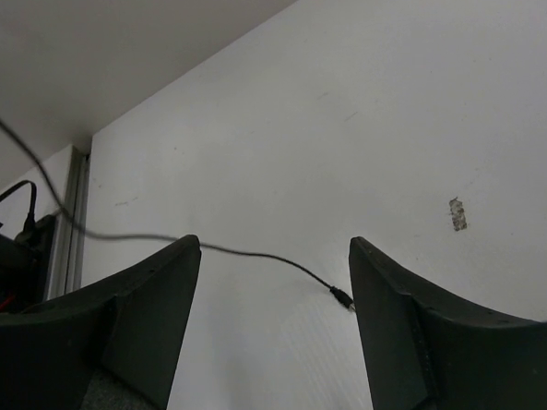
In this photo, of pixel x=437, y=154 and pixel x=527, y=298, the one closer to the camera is pixel x=527, y=298.
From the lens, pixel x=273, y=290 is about 32 centimeters away.
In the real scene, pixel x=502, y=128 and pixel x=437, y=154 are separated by 6 centimeters, point to point.
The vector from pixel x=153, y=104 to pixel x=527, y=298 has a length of 63 centimeters.
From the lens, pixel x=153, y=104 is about 66 centimeters away.
